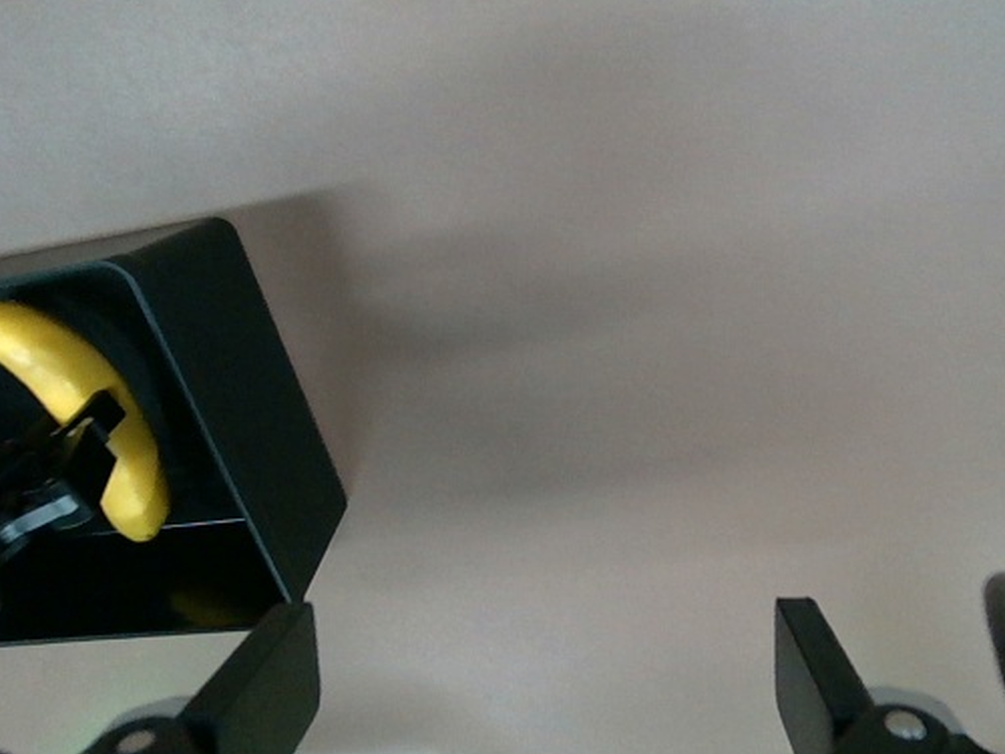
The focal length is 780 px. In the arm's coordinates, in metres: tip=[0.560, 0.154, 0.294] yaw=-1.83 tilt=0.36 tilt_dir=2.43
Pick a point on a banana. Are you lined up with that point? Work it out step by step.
Banana: pixel (51, 356)
Where the gripper would land: (659, 211)
Error right in the image ≈ -0.332 m
Error up in the image ≈ -0.071 m
Image right, in the arm's axes = (cos(yaw), sin(yaw)) = (cos(-1.83), sin(-1.83)) = (-0.256, -0.967)
Image up, in the arm's axes = (-sin(yaw), cos(yaw)) = (0.967, -0.256)
Move = error right × image right + error up × image up = -0.332 × (-0.256, -0.967) + (-0.071) × (0.967, -0.256) = (0.016, 0.339) m
Target = tip + move = (0.560, 0.154) + (0.016, 0.339) = (0.576, 0.493) m
Length of the move = √(0.016² + 0.339²) = 0.339 m
Lined up (within 0.02 m)? 0.339 ≥ 0.02, so no
